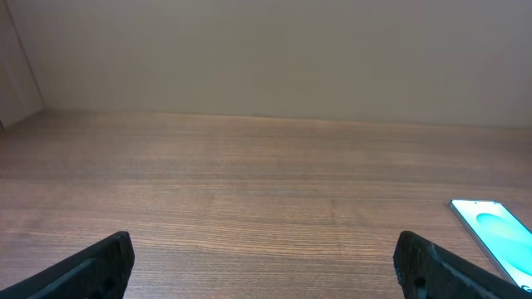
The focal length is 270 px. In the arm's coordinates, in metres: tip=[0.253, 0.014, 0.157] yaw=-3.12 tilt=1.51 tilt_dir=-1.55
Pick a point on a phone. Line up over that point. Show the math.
Phone: at (499, 232)
Spot straight below the gripper: below the image
Error right in the image: about 0.288 m
Error up in the image: about 0.163 m
Image right, in the arm's axes = (cos(yaw), sin(yaw)) = (cos(-3.12), sin(-3.12)) = (-1.000, -0.022)
Image up, in the arm's axes = (-sin(yaw), cos(yaw)) = (0.022, -1.000)
Move = error right * image right + error up * image up = 0.288 * (-1.000, -0.022) + 0.163 * (0.022, -1.000) = (-0.284, -0.169) m
Target = tip + move = (0.253, 0.014) + (-0.284, -0.169) = (-0.031, -0.155) m
Length of the move = sqrt((-0.284)^2 + (-0.169)^2) = 0.330 m
Already lined up (within 0.02 m)? 0.330 >= 0.02, so no
